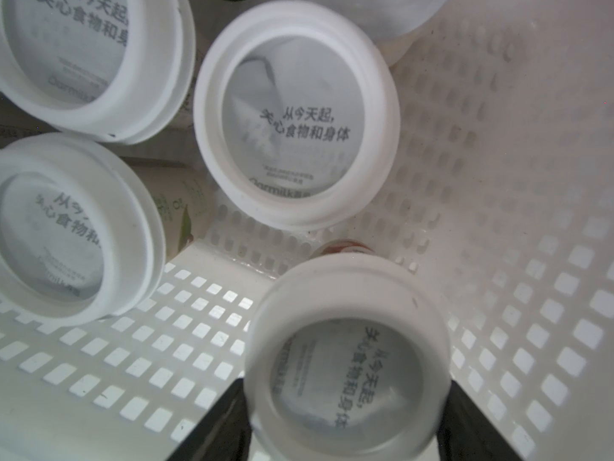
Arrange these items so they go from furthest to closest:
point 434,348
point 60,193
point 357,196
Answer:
point 60,193 > point 357,196 > point 434,348

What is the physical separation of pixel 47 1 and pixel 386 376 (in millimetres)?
164

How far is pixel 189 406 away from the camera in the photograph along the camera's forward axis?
0.395 ft

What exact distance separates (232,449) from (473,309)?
0.12 metres

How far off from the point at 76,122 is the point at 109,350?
3.34 inches

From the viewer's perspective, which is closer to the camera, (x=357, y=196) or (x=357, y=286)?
(x=357, y=286)

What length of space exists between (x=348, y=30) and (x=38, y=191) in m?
0.13

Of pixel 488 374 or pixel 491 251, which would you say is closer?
pixel 488 374

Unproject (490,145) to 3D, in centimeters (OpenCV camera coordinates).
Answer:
(10.5, -4.5, 15.3)

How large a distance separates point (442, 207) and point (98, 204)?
0.539 feet

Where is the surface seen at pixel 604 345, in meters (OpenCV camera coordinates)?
(0.089, 0.032, 0.076)

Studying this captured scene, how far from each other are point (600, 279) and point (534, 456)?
58mm

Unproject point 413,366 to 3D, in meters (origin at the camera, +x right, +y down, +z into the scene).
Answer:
(0.032, 0.037, 0.081)

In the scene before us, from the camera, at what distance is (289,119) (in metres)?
0.10

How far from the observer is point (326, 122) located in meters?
0.10

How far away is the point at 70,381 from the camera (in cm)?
11.7

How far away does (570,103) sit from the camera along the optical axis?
111mm

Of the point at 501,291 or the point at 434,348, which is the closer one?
the point at 434,348

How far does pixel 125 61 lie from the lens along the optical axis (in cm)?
9.9

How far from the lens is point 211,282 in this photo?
0.599 ft

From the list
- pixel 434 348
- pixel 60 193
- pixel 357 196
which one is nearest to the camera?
pixel 434 348

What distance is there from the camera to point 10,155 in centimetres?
11.2

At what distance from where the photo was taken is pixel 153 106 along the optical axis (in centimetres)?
11.0
